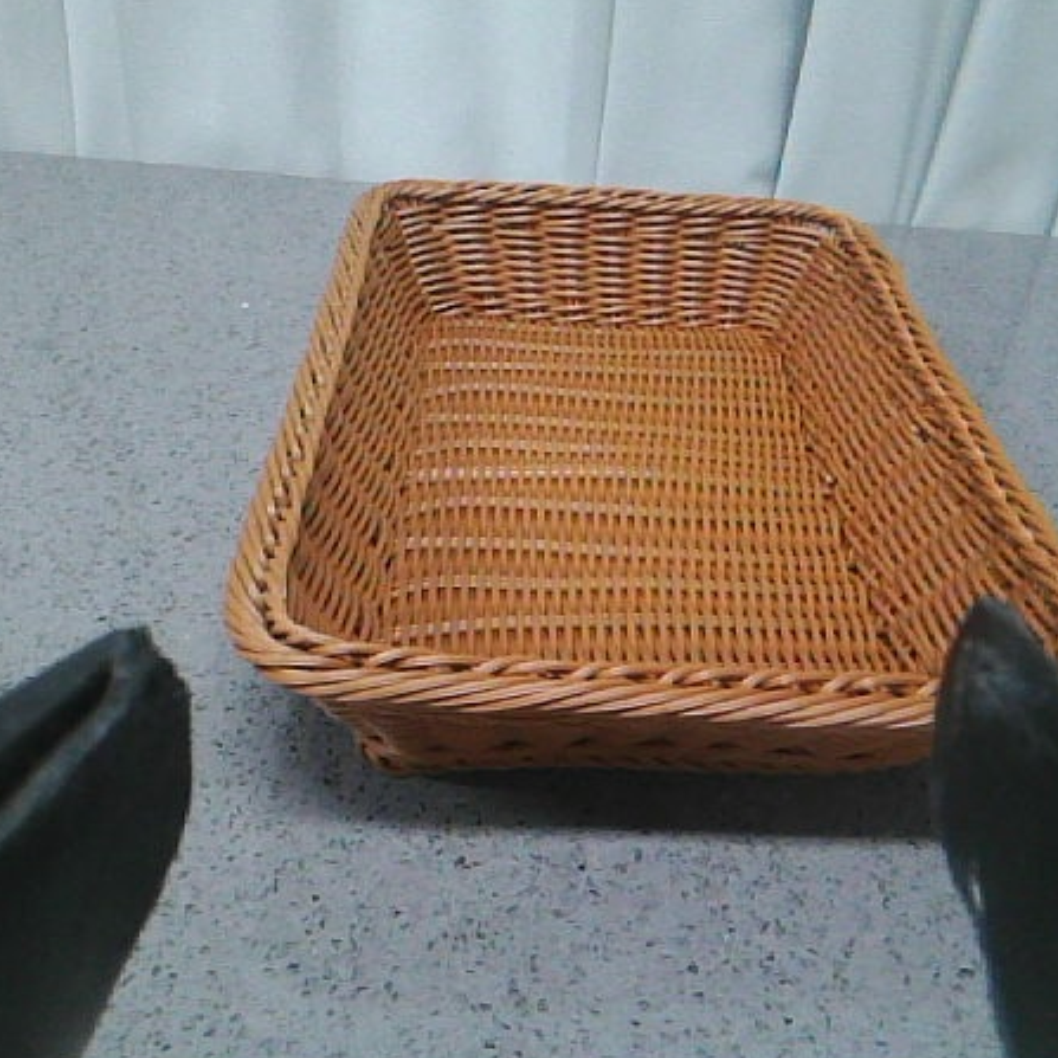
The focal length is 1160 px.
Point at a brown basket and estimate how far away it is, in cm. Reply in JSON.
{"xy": [640, 484], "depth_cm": 45.9}
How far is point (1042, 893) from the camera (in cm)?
8.7
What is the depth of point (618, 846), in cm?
32.7
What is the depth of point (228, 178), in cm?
70.7
